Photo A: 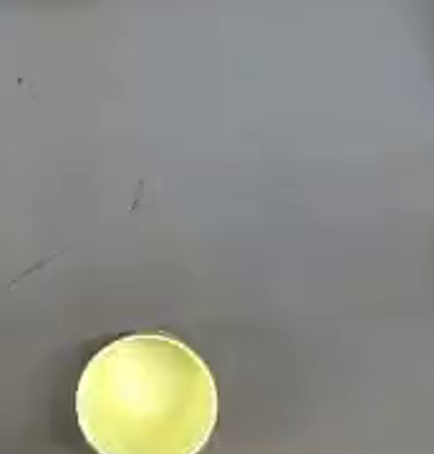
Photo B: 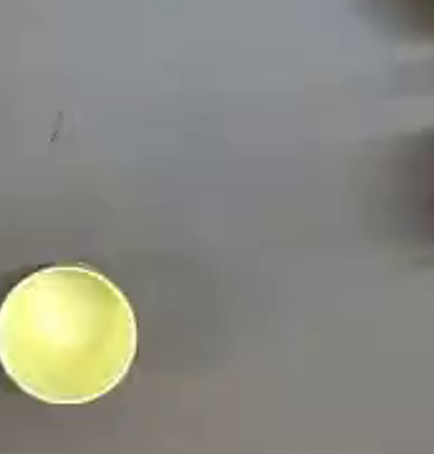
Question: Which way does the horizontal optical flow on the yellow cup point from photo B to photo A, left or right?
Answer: Right.

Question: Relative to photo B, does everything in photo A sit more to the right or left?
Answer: Right.

